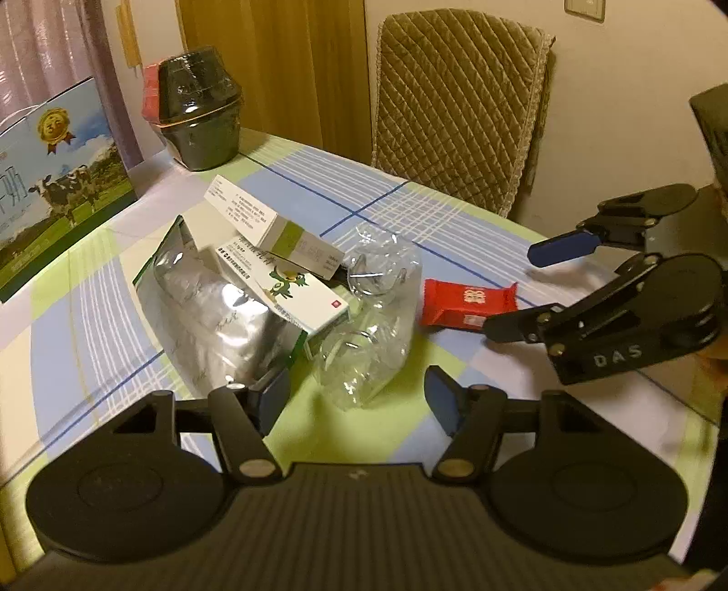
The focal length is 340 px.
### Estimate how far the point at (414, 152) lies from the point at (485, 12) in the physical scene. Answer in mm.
~407 millimeters.

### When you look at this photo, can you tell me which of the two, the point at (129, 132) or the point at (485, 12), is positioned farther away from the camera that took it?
The point at (129, 132).

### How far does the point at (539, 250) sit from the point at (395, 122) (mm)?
~692 millimeters.

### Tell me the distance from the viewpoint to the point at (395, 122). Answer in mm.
~783 millimeters.

